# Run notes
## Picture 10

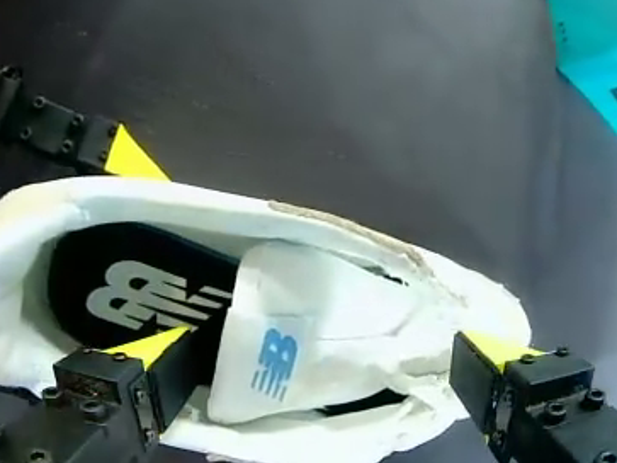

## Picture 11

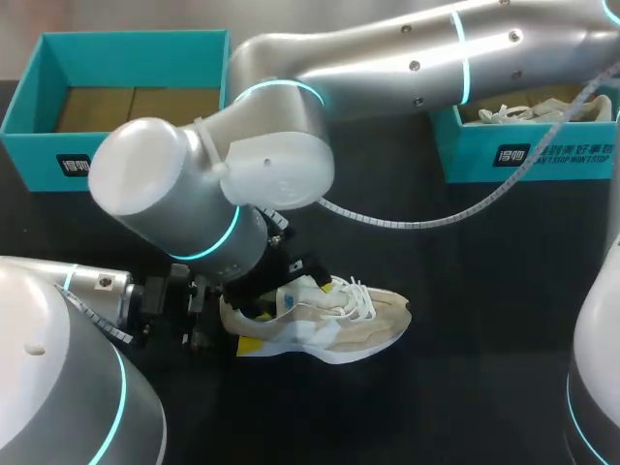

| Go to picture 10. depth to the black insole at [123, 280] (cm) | 13.1 |
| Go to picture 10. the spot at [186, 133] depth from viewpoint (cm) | 17.8 |
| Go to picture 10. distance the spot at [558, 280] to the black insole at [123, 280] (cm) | 37.9 |
